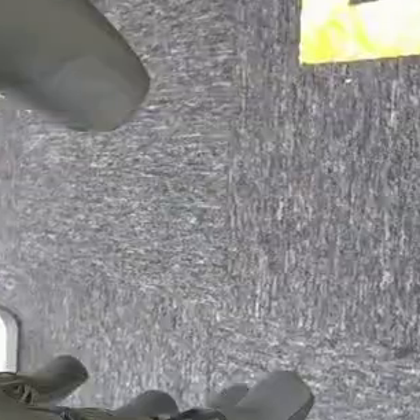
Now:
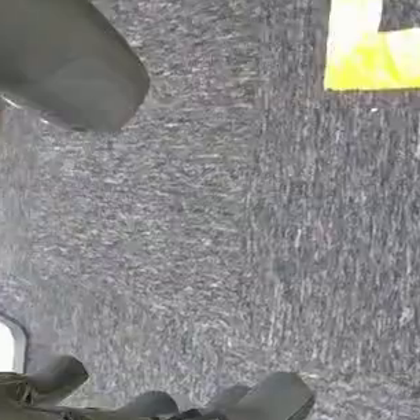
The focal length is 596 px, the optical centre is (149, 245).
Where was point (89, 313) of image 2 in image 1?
[80, 297]
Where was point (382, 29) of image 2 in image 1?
[352, 2]
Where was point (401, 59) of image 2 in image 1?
[372, 30]
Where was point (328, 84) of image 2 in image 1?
[303, 58]
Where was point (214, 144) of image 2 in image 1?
[195, 124]
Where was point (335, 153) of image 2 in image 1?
[312, 125]
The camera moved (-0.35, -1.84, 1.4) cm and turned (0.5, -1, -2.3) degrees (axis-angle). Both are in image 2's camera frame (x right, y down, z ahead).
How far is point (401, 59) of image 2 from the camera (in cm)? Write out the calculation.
In image 1: (372, 30)
Lens distortion: small
Without the rotation = (372, 30) rotated by (-0.5, 1, 2.3) degrees = (392, 44)
Parallax in y = 44 - 59 = -15 px
Pixels from centre = 44 - 245 = -201 px
Depth = (focal length * move down - pixels from centre * move ahead) / parallax = (596 * (-1.84) - (-201) * 1.4) / (-15) = (-1096.64 - (-281.4)) / (-15) = -815.24 / (-15) = 54.3 cm
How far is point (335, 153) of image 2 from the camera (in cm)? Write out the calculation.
In image 1: (312, 125)
Lens distortion: small
Without the rotation = (312, 125) rotated by (-0.5, 1, 2.3) degrees = (328, 137)
Parallax in y = 137 - 153 = -16 px
Pixels from centre = 137 - 245 = -108 px
Depth = (focal length * move down - pixels from centre * move ahead) / parallax = (596 * (-1.84) - (-108) * 1.4) / (-16) = (-1096.64 - (-151.2)) / (-16) = -945.44 / (-16) = 59.1 cm
